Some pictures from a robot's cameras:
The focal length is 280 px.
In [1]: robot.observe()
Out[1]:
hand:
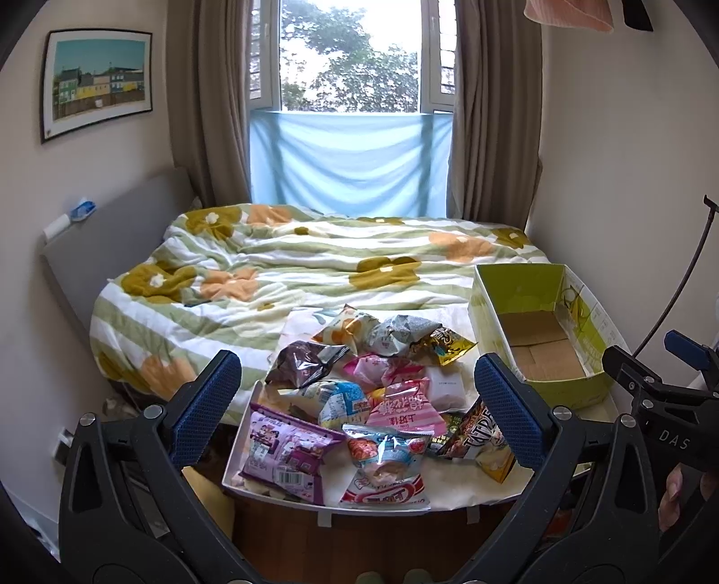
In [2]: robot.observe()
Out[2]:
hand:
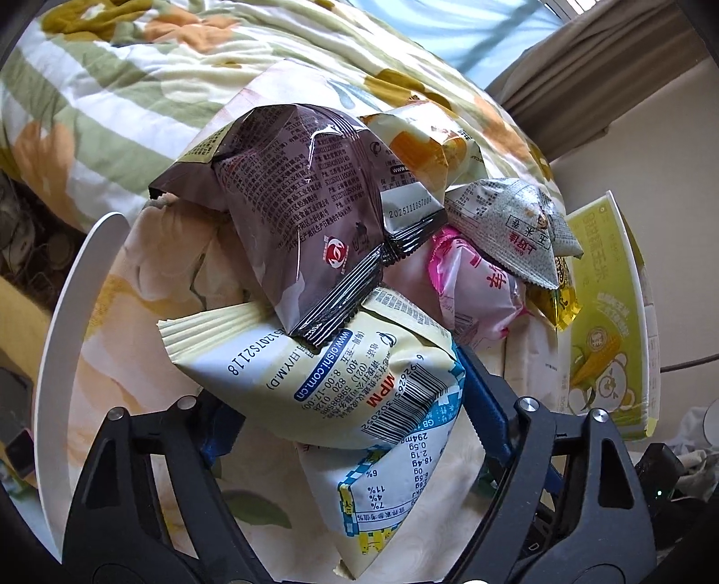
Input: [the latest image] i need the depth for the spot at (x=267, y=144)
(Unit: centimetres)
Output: 8.9
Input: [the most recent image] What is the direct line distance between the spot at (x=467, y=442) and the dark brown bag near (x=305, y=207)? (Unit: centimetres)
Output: 19.4
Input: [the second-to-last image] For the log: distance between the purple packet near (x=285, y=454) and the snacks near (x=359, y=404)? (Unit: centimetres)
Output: 13.8
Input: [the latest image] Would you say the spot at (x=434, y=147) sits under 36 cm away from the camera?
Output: yes
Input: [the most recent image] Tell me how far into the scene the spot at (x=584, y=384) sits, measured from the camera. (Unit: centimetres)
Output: 20.4
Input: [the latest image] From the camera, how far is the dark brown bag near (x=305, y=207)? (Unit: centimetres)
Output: 8.4
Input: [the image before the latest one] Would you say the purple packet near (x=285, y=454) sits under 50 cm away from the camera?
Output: yes
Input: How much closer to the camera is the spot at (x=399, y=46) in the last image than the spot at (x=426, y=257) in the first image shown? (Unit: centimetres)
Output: 46.0
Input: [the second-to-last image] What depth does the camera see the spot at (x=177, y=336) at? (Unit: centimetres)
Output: 73.7
